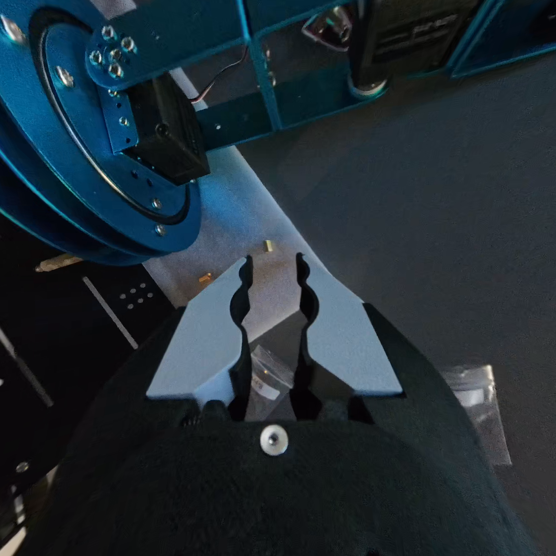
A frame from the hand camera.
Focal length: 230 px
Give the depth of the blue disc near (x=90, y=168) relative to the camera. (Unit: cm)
It's roughly 8.9 cm from the lens.
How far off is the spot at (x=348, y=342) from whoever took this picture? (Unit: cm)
About 7.8 cm from the camera.
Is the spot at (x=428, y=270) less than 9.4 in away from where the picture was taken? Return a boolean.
true
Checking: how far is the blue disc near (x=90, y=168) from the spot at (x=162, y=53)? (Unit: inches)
Roughly 2.0 in in a straight line.
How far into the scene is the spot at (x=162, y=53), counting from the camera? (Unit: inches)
3.4 in or so.
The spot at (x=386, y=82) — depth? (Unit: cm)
Close to 12.0 cm.
